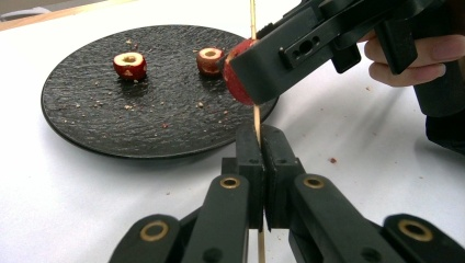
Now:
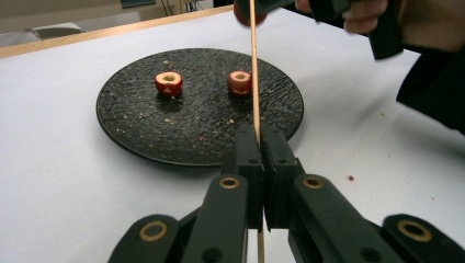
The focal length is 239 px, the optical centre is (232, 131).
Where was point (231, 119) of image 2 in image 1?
[201, 102]
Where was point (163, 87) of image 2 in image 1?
[123, 69]
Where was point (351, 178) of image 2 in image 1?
[333, 160]
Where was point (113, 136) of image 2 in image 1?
[59, 128]
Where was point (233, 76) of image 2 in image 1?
[202, 53]
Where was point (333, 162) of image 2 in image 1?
[314, 144]
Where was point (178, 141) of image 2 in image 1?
[137, 130]
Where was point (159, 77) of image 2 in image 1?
[118, 58]
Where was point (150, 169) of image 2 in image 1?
[108, 163]
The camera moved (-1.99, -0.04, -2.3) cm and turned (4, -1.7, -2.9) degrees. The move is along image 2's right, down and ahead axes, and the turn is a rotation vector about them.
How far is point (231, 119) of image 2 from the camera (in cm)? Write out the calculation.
In image 1: (201, 102)
Lens distortion: small
Without the rotation = (201, 102) rotated by (-4, 1.7, 2.9) degrees = (209, 118)
Parallax in x = 209 - 231 = -22 px
Pixels from centre = 209 - 232 = -23 px
Depth = (focal length * move right - pixels from centre * move ahead) / parallax = (239 * (-1.99) - (-23) * (-2.3)) / (-22) = (-475.61 - 52.9) / (-22) = -528.51 / (-22) = 24.0 cm
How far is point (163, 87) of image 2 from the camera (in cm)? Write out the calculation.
In image 1: (123, 69)
Lens distortion: small
Without the rotation = (123, 69) rotated by (-4, 1.7, 2.9) degrees = (136, 82)
Parallax in x = 136 - 163 = -27 px
Pixels from centre = 136 - 232 = -96 px
Depth = (focal length * move right - pixels from centre * move ahead) / parallax = (239 * (-1.99) - (-96) * (-2.3)) / (-27) = (-475.61 - 220.8) / (-27) = -696.41 / (-27) = 25.8 cm
